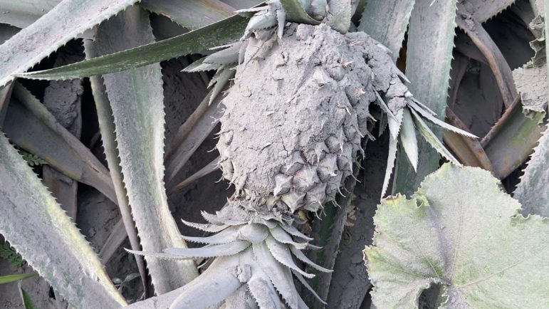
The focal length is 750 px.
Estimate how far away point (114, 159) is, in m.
0.63
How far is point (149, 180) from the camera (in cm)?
60.7
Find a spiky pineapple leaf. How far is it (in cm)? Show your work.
Position in the image: (143, 146)
Opposite edges: (122, 13), (166, 291)
Apparent size = √((166 - 122)² + (291 - 13)²) = 281 px
Real size ≈ 23.0 cm
Distance from the camera = focal length × real size / apparent size = 750 × 23.0 / 281 = 61.4 cm
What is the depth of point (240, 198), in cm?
57.5
